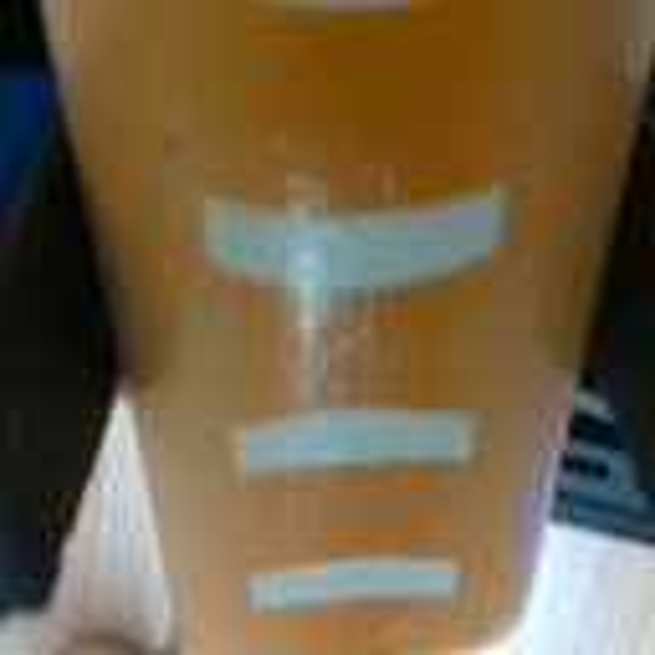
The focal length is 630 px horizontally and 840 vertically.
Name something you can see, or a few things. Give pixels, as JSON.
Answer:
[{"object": "bread", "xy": [335, 335]}]

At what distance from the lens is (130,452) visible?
0.34m

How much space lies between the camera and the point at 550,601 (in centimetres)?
34.6

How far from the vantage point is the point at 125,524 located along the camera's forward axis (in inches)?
13.84

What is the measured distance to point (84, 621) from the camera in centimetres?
37.4

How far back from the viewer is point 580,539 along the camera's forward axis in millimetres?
334

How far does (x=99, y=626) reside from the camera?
1.226 ft

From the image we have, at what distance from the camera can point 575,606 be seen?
1.131 feet

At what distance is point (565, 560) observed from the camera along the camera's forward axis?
0.34m
